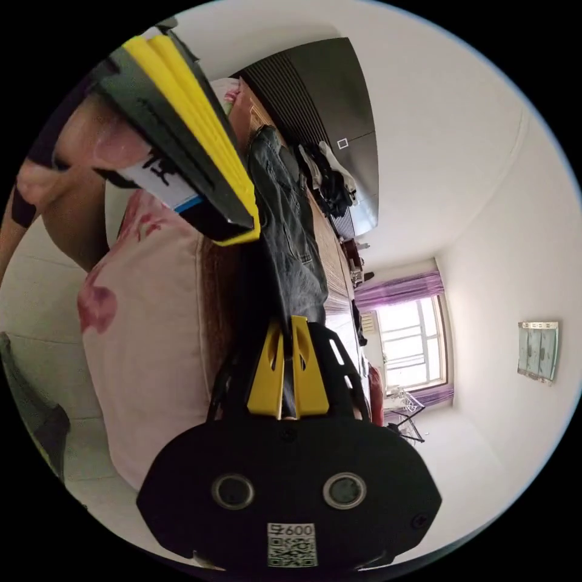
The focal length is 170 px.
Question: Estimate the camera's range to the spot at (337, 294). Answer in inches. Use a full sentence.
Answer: The spot at (337, 294) has a depth from the camera of 33.8 inches.

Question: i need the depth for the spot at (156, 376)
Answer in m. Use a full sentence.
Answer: The spot at (156, 376) lies at roughly 0.121 metres from the camera.

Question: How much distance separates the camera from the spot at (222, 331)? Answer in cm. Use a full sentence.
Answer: From where the picture was taken, the spot at (222, 331) is about 18.0 centimetres away.

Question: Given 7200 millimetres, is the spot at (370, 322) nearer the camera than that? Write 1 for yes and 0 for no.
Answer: 1

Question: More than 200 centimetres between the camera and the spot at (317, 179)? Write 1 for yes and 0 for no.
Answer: 0

